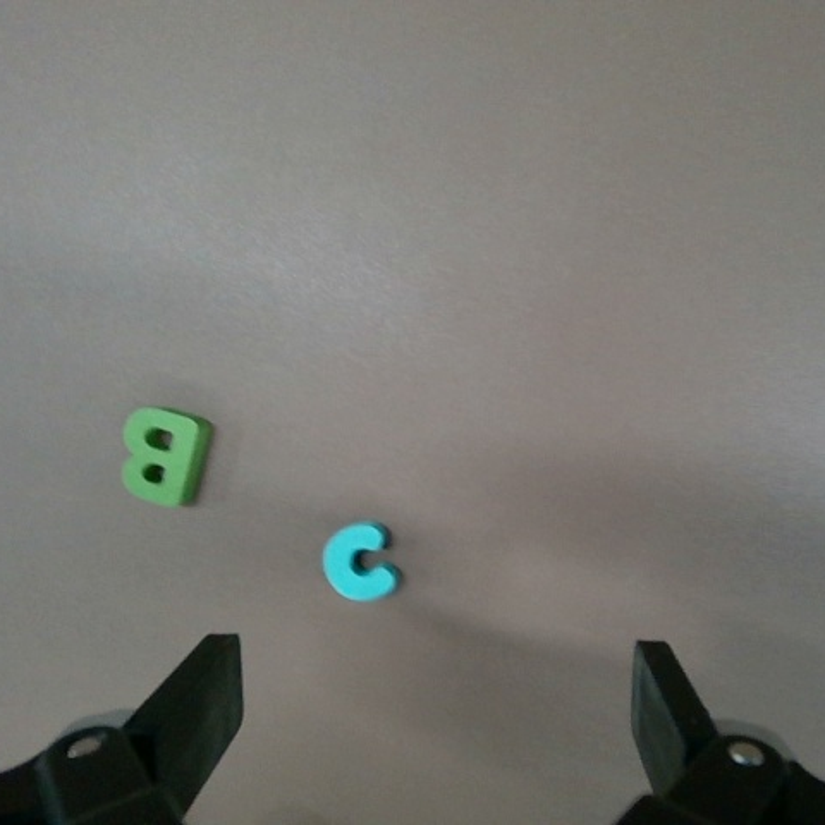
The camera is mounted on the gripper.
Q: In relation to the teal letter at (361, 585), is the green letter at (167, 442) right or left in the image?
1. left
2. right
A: 1
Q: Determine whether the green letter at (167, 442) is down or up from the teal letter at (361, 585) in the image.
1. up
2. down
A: 1
